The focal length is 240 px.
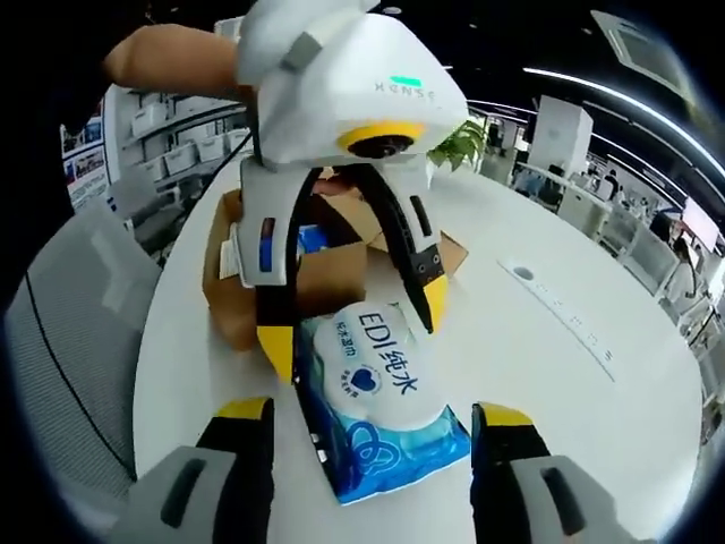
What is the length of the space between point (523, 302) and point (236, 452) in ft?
1.20

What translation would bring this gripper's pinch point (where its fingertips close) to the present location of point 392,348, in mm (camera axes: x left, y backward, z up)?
(-1, -30, 18)

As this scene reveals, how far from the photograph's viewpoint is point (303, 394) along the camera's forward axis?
0.617ft

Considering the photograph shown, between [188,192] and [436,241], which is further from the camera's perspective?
[188,192]

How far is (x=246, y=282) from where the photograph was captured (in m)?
0.11

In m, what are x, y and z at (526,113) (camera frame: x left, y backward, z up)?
(-3.717, -3.704, 4.367)

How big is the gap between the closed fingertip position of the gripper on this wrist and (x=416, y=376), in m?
0.02

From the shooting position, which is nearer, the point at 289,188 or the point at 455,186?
the point at 289,188

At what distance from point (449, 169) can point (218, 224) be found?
3.336ft

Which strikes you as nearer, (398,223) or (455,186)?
(398,223)

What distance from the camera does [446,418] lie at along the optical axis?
0.13 metres

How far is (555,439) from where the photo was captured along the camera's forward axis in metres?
0.15

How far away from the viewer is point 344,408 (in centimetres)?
12.2

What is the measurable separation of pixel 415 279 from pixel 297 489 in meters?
0.18

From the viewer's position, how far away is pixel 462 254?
0.979 feet

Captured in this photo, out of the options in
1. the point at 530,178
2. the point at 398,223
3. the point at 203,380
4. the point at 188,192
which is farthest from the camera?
the point at 530,178

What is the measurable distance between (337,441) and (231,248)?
23.7 centimetres

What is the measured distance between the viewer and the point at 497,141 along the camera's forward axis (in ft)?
15.45

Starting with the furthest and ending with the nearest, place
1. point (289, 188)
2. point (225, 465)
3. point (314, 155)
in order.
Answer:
point (289, 188) → point (314, 155) → point (225, 465)

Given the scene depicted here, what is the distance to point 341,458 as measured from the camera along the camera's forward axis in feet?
0.39

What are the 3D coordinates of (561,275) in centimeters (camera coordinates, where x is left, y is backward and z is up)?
(-37.4, -37.1, 3.3)

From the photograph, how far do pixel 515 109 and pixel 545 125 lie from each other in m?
1.08

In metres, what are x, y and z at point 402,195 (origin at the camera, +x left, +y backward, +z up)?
(-0.016, -0.126, 0.055)

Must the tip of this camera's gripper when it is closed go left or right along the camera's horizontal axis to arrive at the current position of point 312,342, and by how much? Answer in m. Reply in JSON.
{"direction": "left", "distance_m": 0.054}

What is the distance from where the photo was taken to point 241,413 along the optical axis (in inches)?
3.25

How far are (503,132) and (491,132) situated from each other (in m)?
0.38

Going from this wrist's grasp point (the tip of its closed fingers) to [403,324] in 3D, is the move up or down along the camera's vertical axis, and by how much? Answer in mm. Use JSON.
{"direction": "up", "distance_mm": 31}
